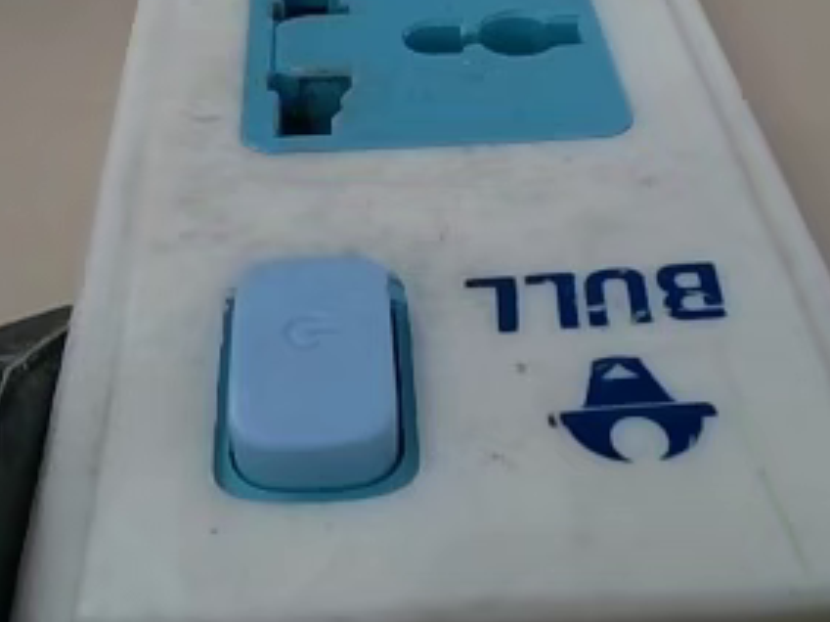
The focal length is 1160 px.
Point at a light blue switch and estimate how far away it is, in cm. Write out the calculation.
Position in the image: (309, 379)
Opposite edges: (221, 377), (409, 377)
Span in the image = 409 - 221 = 188 px
Real span ≈ 1.2 cm
Distance from the camera = focal length × real span / span in the image = 1160 × 1.2 / 188 = 7.4 cm
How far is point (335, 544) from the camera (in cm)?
6.6
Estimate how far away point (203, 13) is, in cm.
11.1
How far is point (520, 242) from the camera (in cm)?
8.3
